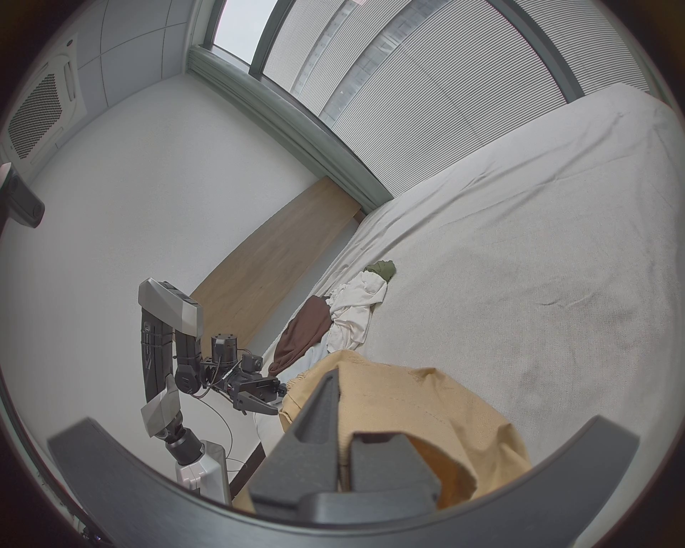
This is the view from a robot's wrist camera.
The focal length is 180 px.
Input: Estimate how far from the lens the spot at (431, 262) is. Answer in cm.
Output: 42.6
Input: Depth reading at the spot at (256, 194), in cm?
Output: 111.6
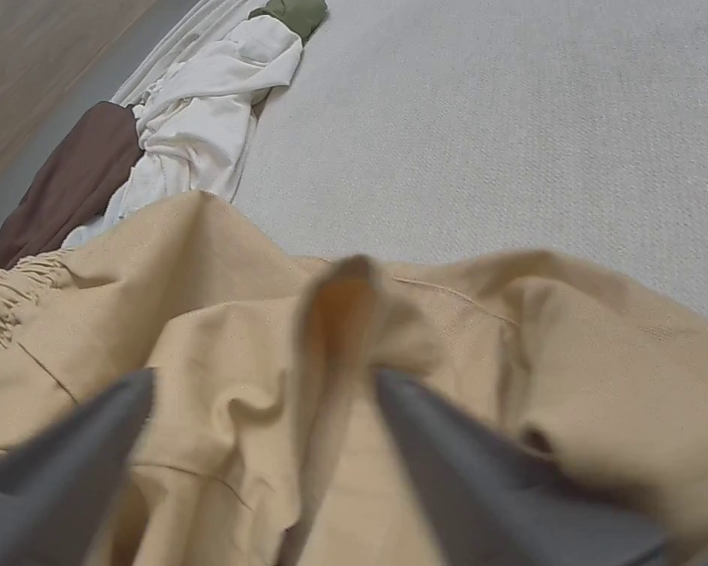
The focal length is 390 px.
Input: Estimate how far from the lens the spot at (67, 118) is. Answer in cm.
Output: 66.2
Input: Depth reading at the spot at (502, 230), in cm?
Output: 15.4
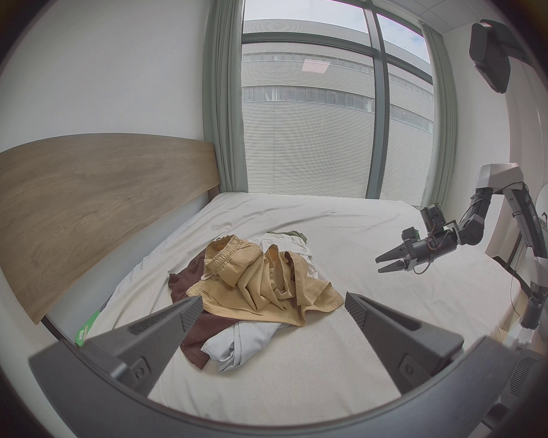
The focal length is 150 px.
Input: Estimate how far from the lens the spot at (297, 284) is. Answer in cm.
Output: 33.9
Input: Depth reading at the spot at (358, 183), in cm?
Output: 152.4
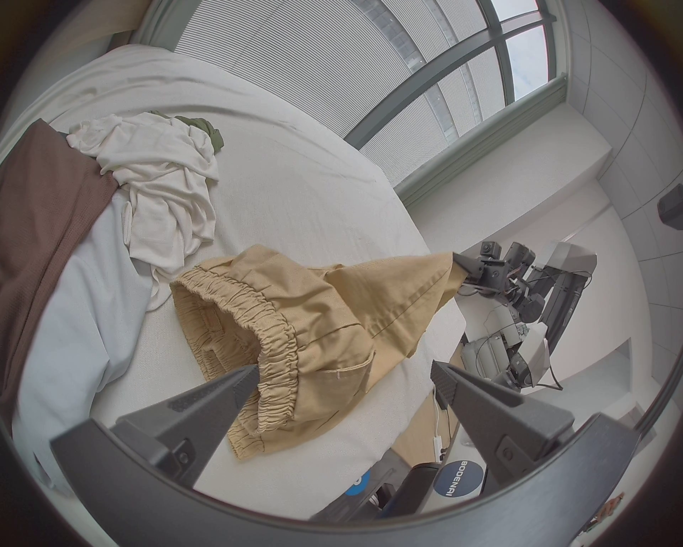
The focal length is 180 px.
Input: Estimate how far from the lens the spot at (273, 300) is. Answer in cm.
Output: 13.7
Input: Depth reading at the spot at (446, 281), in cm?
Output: 24.2
